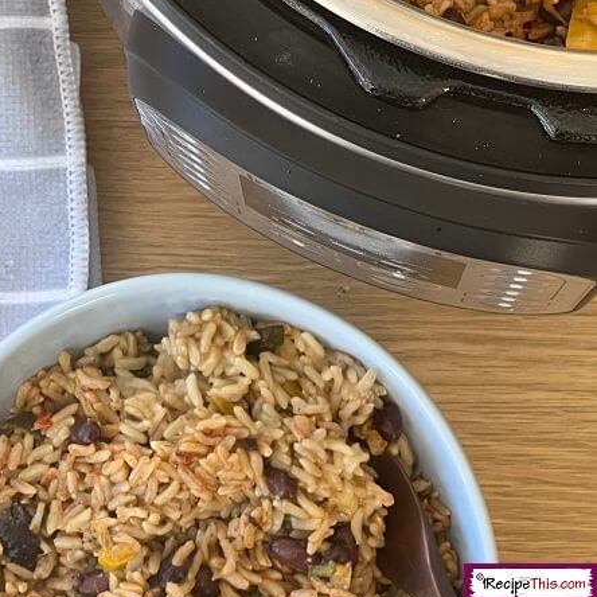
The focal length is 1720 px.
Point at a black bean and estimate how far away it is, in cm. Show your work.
Position in the image: (18, 535)
Opposite edges: (8, 507), (30, 570)
Size in pixels = √((30 - 8)² + (570 - 507)²) = 67 px
Physical size ≈ 1.6 cm
Distance = focal length · physical size / size in pixels = 1720 · 1.6 / 67 = 41.1 cm
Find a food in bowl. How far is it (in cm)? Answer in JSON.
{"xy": [182, 478], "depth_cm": 41.6}
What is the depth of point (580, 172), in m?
0.342
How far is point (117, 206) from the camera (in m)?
0.463
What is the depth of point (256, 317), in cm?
43.8
